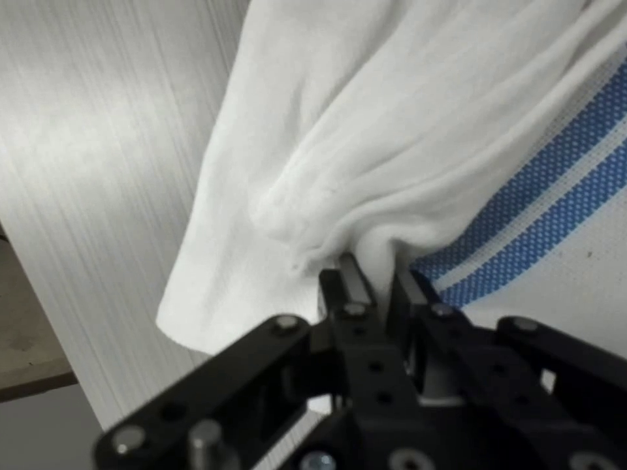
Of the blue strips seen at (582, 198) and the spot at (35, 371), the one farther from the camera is the spot at (35, 371).
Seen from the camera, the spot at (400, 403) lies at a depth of 8.8 cm.
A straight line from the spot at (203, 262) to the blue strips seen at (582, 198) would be 12.9 cm long.
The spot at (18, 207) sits 17.0 cm from the camera.
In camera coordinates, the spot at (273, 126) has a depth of 15.7 cm.
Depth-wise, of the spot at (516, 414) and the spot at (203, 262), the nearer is the spot at (516, 414).
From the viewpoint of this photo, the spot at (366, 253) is 15.5 cm away.
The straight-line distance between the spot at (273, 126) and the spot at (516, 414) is 10.9 cm.
